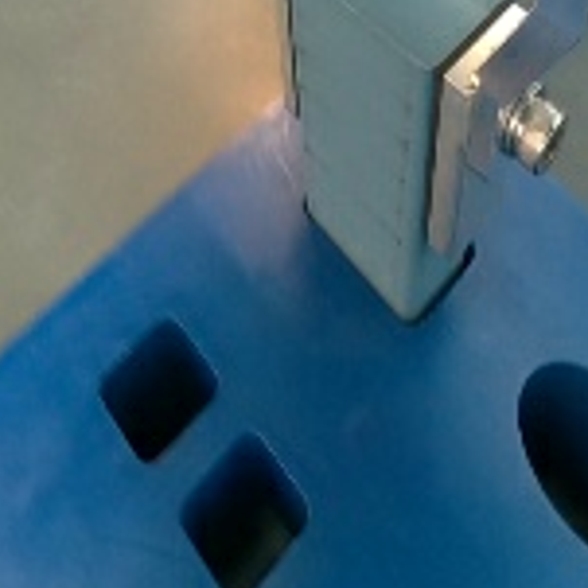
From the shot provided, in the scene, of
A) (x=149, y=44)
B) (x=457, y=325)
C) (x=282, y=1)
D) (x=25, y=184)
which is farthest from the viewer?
(x=149, y=44)

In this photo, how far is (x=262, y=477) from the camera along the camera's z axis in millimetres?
165

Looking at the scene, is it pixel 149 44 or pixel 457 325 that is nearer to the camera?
pixel 457 325

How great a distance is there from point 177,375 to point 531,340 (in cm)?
9.7

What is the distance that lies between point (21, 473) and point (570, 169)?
20.5cm

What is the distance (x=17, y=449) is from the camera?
14.8 cm

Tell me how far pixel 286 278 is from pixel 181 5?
0.508ft

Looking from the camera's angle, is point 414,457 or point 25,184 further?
point 25,184

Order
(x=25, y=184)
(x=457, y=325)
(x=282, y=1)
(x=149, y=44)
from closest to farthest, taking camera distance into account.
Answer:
(x=282, y=1) < (x=457, y=325) < (x=25, y=184) < (x=149, y=44)

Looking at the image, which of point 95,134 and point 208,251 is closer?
point 208,251

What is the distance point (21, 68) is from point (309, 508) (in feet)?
0.66

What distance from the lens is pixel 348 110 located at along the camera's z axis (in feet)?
0.42

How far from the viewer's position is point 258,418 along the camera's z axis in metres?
0.15

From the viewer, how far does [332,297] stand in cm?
16.0

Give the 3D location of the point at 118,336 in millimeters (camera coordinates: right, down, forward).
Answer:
(-44, 8, 158)

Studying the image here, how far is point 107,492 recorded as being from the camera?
0.469 feet

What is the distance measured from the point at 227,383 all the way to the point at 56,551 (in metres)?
0.05

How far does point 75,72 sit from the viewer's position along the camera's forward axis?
0.26 metres

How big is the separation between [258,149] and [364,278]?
4.5cm

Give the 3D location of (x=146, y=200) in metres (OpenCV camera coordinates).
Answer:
(-0.055, -0.027, 0.236)

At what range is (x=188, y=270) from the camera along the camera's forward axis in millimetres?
165

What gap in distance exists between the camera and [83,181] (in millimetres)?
240

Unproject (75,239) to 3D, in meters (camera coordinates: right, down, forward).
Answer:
(-0.079, -0.015, 0.230)
